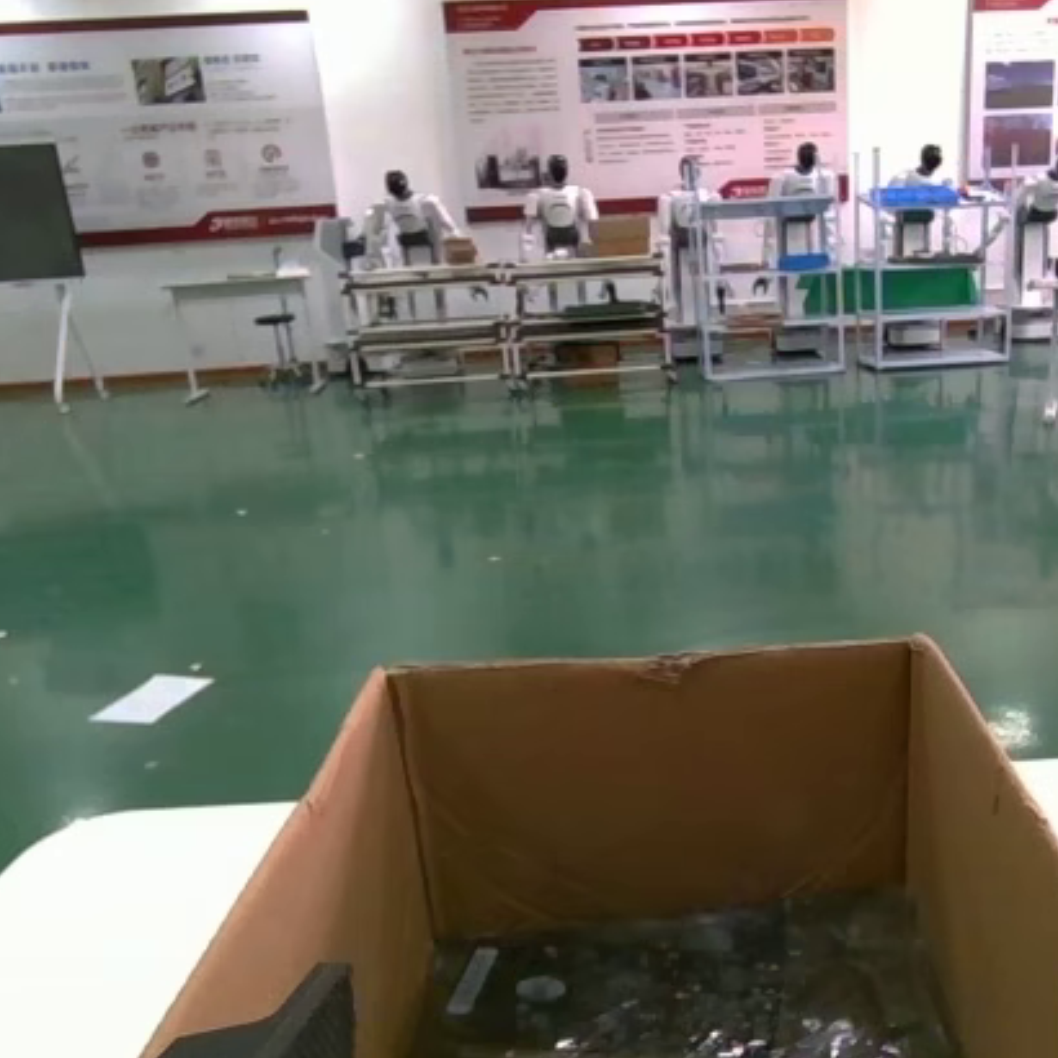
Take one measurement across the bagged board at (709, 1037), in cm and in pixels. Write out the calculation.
True size ≈ 21.7 cm
Endpoints: (420, 1042), (943, 1033)
Size in the image = sqrt((943 - 420)^2 + (1042 - 1033)^2) = 523 px
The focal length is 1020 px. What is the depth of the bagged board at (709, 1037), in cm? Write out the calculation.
Distance from the camera = focal length * true size / size in the image = 1020 * 21.7 / 523 = 42.3 cm
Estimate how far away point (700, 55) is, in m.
6.50
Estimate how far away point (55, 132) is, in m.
6.37
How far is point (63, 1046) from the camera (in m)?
0.44
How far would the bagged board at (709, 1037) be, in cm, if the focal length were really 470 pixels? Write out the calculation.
Distance from the camera = focal length * true size / size in the image = 470 * 21.7 / 523 = 19.5 cm
